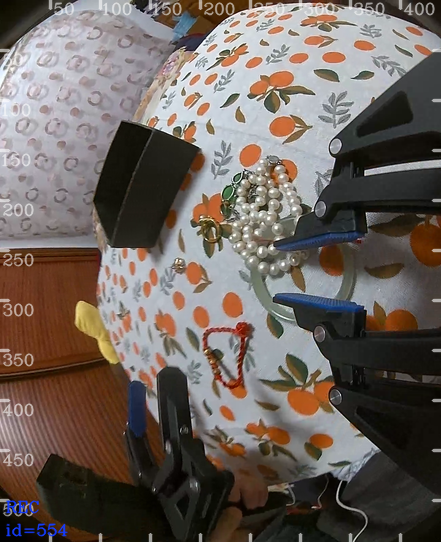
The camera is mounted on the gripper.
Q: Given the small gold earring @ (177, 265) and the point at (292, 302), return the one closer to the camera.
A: point at (292, 302)
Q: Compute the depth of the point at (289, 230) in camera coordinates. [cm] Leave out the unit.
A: 13
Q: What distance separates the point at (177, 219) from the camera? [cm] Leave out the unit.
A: 21
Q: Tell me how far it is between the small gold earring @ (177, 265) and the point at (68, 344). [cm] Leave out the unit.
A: 84
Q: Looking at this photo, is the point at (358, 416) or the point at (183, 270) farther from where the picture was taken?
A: point at (183, 270)
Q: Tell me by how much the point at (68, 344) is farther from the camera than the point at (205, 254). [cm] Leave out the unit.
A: 47
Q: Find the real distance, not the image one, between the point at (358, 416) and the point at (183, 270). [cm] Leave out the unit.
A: 19
